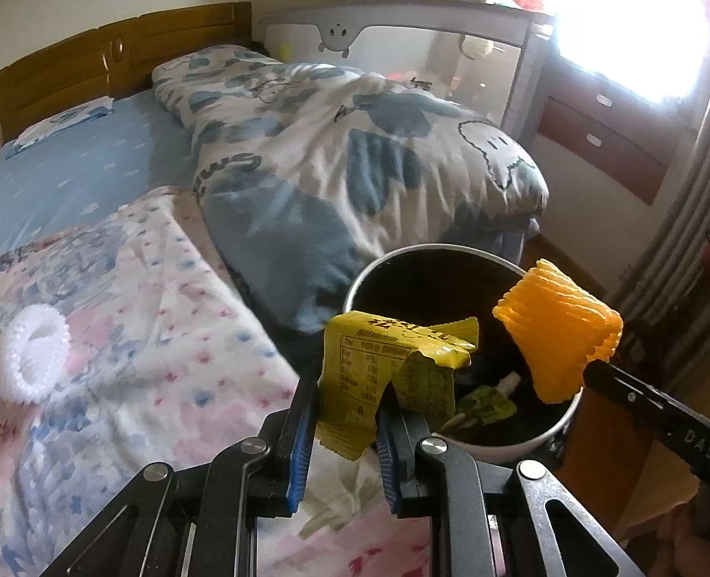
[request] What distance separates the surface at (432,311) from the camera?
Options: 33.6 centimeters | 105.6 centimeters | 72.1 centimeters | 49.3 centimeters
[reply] 33.6 centimeters
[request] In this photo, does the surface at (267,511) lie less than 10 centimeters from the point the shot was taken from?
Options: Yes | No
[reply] Yes
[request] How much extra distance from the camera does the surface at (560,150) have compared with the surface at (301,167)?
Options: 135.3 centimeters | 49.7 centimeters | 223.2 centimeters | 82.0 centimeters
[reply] 82.0 centimeters
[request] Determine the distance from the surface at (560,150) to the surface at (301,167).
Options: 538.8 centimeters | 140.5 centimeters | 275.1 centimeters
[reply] 140.5 centimeters
